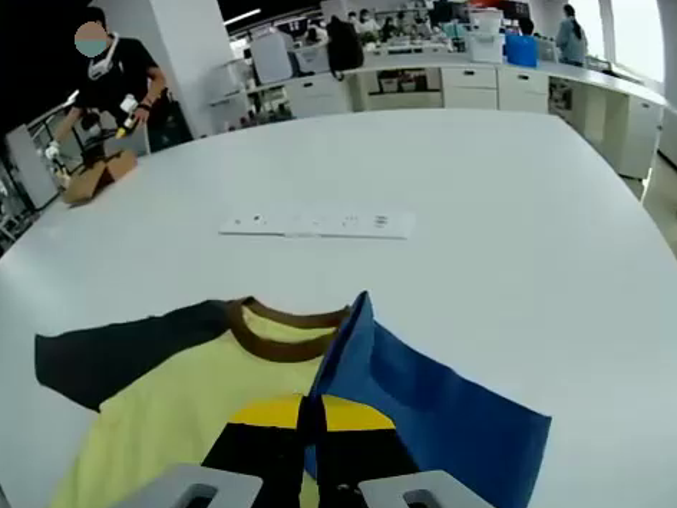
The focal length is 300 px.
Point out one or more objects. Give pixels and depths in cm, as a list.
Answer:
- ruler (319, 226): 43.2 cm

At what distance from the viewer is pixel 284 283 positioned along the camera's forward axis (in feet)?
1.171

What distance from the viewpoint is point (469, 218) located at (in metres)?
0.383

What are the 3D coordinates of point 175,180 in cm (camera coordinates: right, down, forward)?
(-44.8, -20.8, 74.1)

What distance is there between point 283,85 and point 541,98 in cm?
190.0

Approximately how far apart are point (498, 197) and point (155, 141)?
57.99 inches

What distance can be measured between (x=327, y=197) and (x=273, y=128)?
56.0 cm

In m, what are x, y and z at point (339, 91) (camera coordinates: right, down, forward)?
(0.030, -1.161, 1.955)

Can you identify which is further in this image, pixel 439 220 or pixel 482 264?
pixel 439 220

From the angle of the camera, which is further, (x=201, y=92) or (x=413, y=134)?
(x=201, y=92)

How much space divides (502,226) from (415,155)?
0.844 ft

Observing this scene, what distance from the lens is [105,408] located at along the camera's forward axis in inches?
8.94

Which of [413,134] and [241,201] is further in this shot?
[413,134]

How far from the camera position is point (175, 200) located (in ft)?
2.045

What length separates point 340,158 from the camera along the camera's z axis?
1.979 ft

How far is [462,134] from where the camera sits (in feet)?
2.008

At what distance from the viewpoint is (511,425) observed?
0.575 feet

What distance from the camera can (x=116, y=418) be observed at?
0.217m
